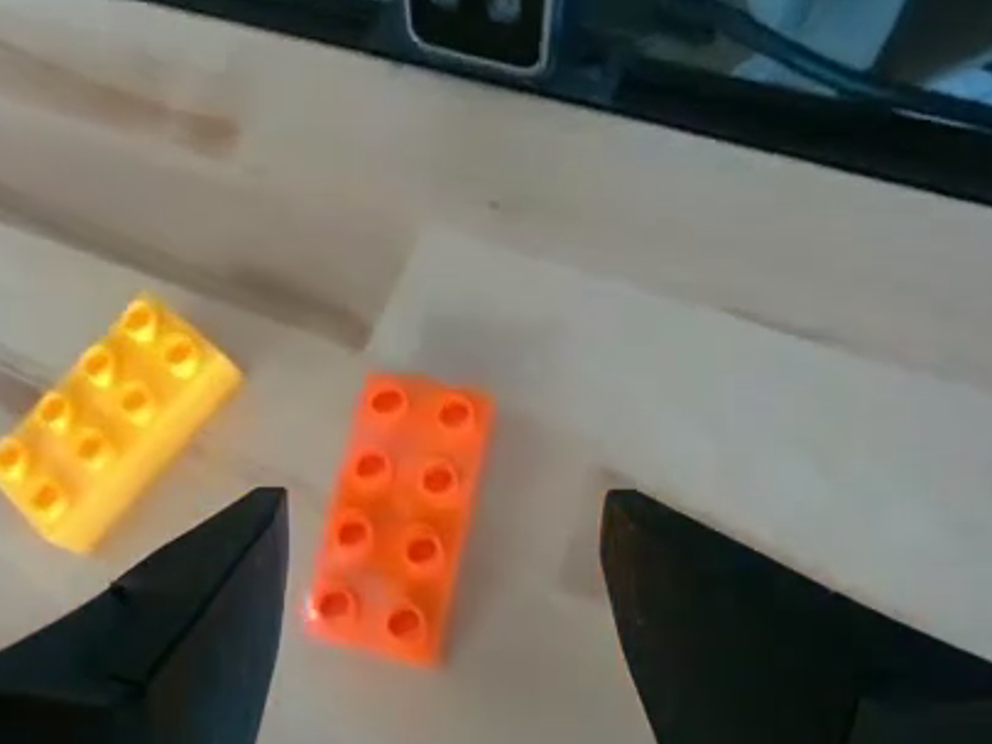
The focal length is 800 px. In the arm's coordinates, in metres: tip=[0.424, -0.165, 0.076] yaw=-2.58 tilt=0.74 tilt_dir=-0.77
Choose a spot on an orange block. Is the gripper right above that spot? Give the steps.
Orange block: pixel (378, 603)
Going straight down, the gripper lands at: (509, 598)
Gap right in the image ~ -0.027 m
Gap up in the image ~ -0.003 m
Image right, in the arm's axes = (cos(yaw), sin(yaw)) = (cos(-2.58), sin(-2.58)) = (-0.846, -0.533)
Image up, in the arm's axes = (-sin(yaw), cos(yaw)) = (0.533, -0.846)
Move = gap right * image right + gap up * image up = -0.027 * (-0.846, -0.533) + (-0.003) * (0.533, -0.846) = (0.021, 0.017) m
New position = tip + move = (0.424, -0.165) + (0.021, 0.017) = (0.445, -0.148) m
Distance to move = sqrt(0.021**2 + 0.017**2) = 0.027 m
Lined up (within 0.02 m)? 0.027 >= 0.02, so no
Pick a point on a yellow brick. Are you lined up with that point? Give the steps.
Yellow brick: pixel (106, 429)
Going straight down, the gripper lands at: (509, 598)
Gap right in the image ~ -0.098 m
Gap up in the image ~ 0.042 m
Image right, in the arm's axes = (cos(yaw), sin(yaw)) = (cos(-2.58), sin(-2.58)) = (-0.846, -0.533)
Image up, in the arm's axes = (-sin(yaw), cos(yaw)) = (0.533, -0.846)
Move = gap right * image right + gap up * image up = -0.098 * (-0.846, -0.533) + 0.042 * (0.533, -0.846) = (0.105, 0.017) m
New position = tip + move = (0.424, -0.165) + (0.105, 0.017) = (0.529, -0.148) m
Distance to move = sqrt(0.105**2 + 0.017**2) = 0.106 m
Lined up (within 0.02 m)? 0.106 >= 0.02, so no
